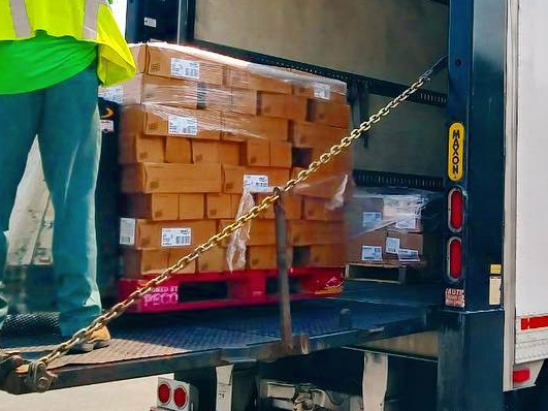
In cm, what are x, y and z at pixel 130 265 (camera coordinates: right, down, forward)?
(-59, 25, 388)

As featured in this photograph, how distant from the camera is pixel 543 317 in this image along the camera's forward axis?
399 centimetres

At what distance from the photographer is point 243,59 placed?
553cm

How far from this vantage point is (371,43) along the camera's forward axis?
6440mm

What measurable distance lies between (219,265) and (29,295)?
809mm

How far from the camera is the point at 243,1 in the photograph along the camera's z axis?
5601 millimetres

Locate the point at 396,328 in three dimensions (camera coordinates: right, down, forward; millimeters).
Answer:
(481, 480, 3573)

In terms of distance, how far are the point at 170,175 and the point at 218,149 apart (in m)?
0.30

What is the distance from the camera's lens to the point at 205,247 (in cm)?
306

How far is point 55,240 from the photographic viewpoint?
3363 millimetres

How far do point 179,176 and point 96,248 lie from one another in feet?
1.57

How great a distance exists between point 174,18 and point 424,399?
104 inches

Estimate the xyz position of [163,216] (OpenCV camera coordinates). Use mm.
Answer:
(-458, 42, 3877)

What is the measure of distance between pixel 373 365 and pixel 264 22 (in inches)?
99.6

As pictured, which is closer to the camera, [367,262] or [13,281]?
[13,281]

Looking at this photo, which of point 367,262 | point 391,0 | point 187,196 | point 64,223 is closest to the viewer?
point 64,223

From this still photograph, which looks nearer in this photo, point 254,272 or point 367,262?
point 254,272

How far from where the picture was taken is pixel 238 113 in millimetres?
4205

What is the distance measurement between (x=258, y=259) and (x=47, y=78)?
1.44 meters

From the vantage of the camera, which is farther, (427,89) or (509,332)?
(427,89)

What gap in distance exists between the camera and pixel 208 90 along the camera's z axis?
4.11 meters

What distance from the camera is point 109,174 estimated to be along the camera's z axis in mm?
3961

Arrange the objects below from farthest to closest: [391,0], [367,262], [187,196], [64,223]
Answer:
[391,0]
[367,262]
[187,196]
[64,223]
